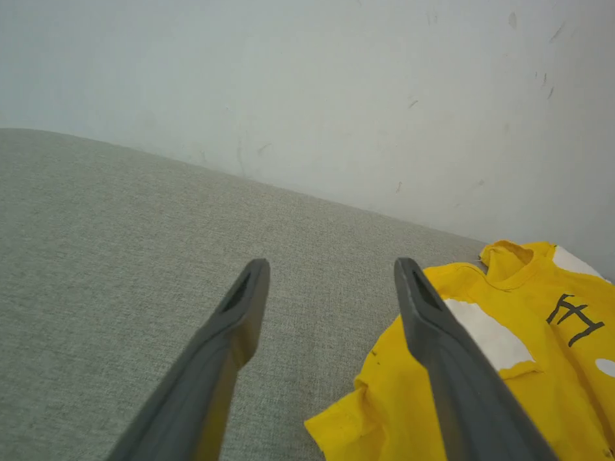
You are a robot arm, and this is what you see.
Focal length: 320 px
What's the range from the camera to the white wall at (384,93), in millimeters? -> 450 mm
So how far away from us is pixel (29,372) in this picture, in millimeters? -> 163 mm
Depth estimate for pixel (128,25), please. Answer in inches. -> 17.8 in
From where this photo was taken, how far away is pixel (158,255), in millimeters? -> 243 mm
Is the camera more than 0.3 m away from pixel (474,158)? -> yes
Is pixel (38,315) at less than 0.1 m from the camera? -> no
